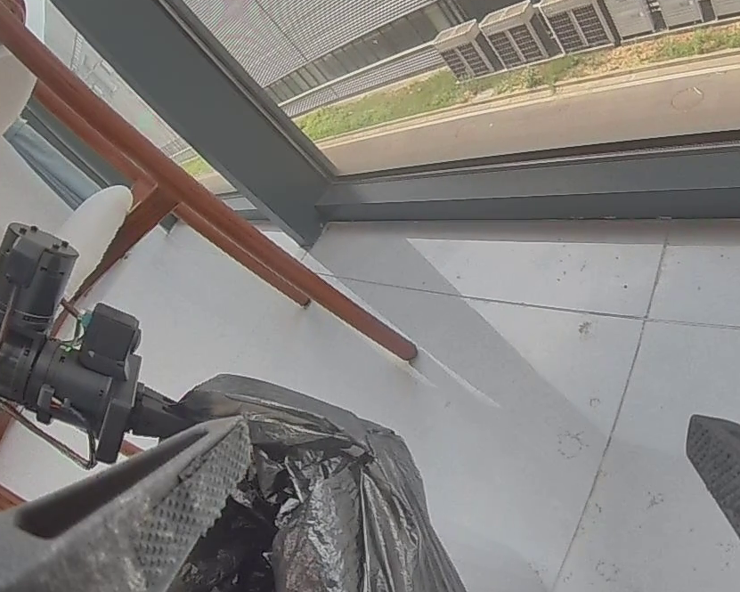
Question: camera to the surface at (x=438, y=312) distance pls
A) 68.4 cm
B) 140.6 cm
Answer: A

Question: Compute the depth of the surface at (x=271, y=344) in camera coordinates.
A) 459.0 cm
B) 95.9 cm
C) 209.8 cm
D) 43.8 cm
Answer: B

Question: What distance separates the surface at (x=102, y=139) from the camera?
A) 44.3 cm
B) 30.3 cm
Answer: A

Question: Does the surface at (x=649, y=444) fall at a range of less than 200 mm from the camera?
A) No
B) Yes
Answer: A

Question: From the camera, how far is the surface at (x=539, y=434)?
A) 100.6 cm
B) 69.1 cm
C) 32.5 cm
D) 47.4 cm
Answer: D

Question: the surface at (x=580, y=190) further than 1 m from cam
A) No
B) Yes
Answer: A

